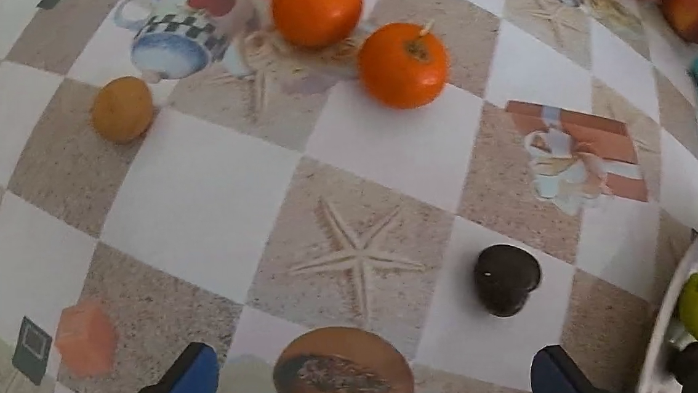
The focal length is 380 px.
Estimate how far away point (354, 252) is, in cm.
14.2
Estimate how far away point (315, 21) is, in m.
0.133
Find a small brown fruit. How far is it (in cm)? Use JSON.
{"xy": [122, 108], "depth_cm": 11.3}
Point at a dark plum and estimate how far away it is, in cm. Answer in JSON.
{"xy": [507, 280], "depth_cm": 13.1}
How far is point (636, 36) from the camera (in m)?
0.216
